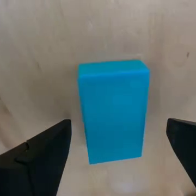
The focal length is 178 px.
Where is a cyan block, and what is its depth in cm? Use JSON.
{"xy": [113, 111], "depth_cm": 9.2}
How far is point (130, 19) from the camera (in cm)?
8.6
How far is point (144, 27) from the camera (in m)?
0.089
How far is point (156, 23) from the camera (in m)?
0.089
